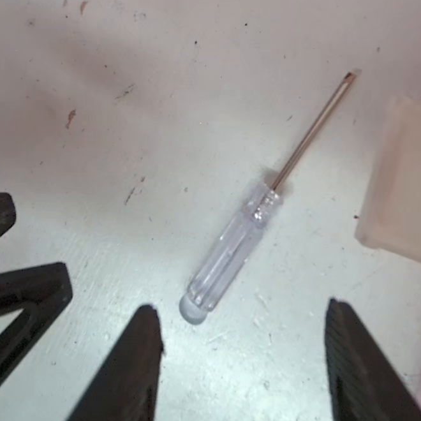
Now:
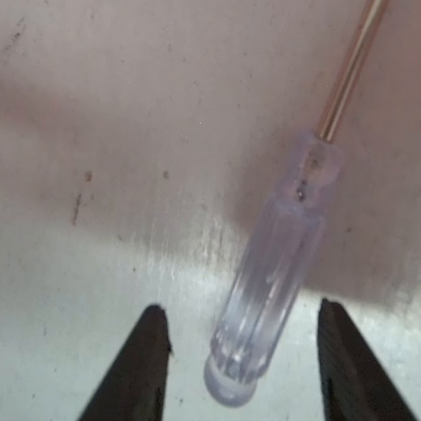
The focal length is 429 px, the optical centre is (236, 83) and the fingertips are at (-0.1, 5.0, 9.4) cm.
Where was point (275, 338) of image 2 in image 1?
[222, 293]
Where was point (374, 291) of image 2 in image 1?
[280, 280]
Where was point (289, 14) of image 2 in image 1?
[271, 125]
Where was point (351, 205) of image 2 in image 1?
[278, 231]
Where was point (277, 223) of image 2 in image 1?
[239, 229]
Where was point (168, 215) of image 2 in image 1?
[180, 212]
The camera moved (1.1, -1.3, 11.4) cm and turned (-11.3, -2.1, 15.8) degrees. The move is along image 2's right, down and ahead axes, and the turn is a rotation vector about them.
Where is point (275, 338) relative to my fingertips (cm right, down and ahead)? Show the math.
Same point in image 1: (222, 293)
Lens distortion: small
Without the rotation = (222, 293) rotated by (11.3, 2.1, -15.8) degrees = (281, 192)
Shift in y = 192 - 338 = -146 px
Pixels from centre = 192 - 83 = 109 px
Depth = (focal length * move down - pixels from centre * move ahead) / shift = (429 * (-1.3) - 109 * 11.4) / (-146) = (-557.7 - 1242.6) / (-146) = -1800.3 / (-146) = 12.3 cm
Right of the camera ≈ 1.1 cm
Down from the camera ≈ 6.9 cm
From the fingertips = (right, down, depth) - fingertips = (1.1, 6.9, 12.3) - (-0.1, 5.0, 9.4) = (1.2, 1.9, 2.9) cm
Between the fingers? no
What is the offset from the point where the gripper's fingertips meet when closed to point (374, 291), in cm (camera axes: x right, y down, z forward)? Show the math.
Same point in image 1: (280, 280)
Lens distortion: small
Without the rotation = (280, 280) rotated by (11.3, 2.1, -15.8) degrees = (330, 167)
Shift in y = 167 - 291 = -124 px
Pixels from centre = 167 - 83 = 84 px
Depth = (focal length * move down - pixels from centre * move ahead) / shift = (429 * (-1.3) - 84 * 11.4) / (-124) = (-557.7 - 957.6) / (-124) = -1515.3 / (-124) = 12.2 cm
Right of the camera ≈ 4.0 cm
Down from the camera ≈ 5.6 cm
From the fingertips = (right, down, depth) - fingertips = (4.0, 5.6, 12.2) - (-0.1, 5.0, 9.4) = (4.1, 0.6, 2.8) cm
Between the fingers? no
